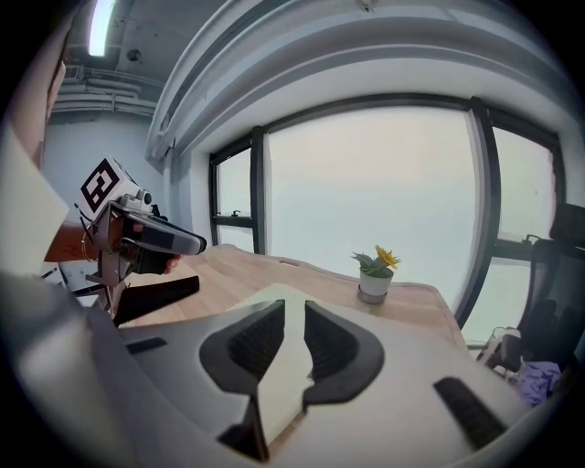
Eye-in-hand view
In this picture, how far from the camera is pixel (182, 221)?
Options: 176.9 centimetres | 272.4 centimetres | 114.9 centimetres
176.9 centimetres
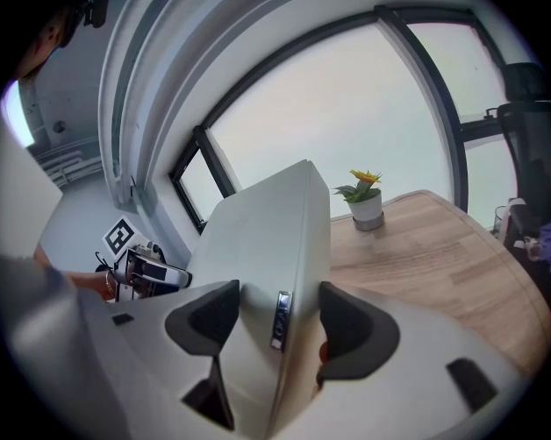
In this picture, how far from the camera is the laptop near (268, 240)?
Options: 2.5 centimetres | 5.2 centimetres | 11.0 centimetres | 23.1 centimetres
11.0 centimetres
